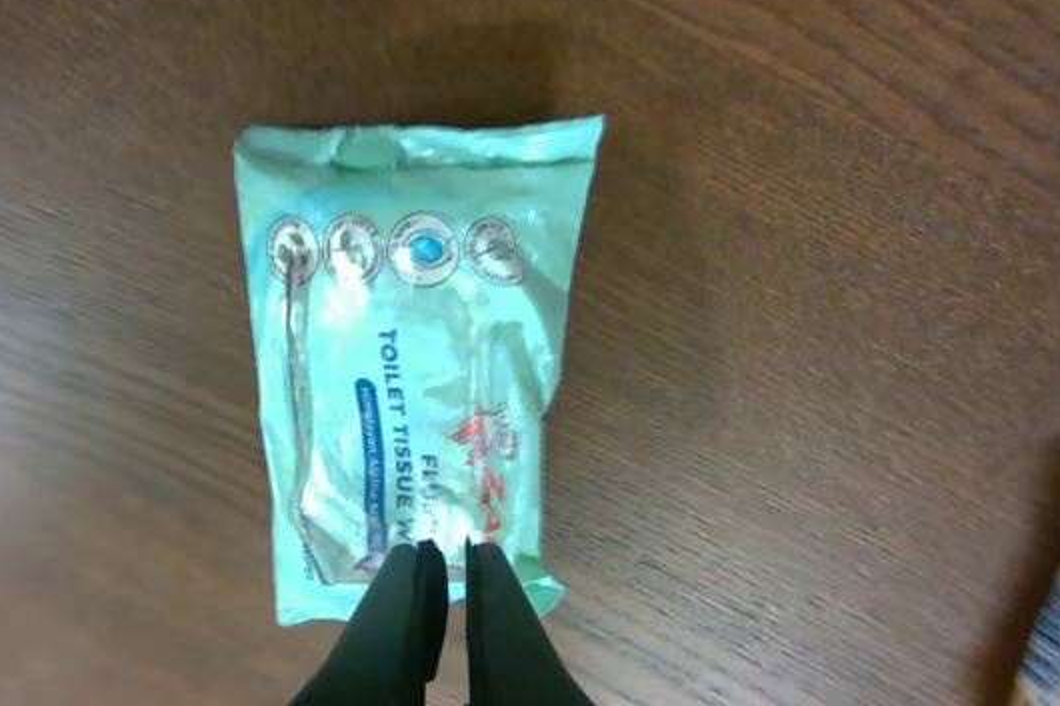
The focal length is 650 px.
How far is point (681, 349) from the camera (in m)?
0.156
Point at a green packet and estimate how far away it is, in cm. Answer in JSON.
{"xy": [413, 219], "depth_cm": 12.4}
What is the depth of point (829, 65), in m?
0.138
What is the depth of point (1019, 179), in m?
0.139
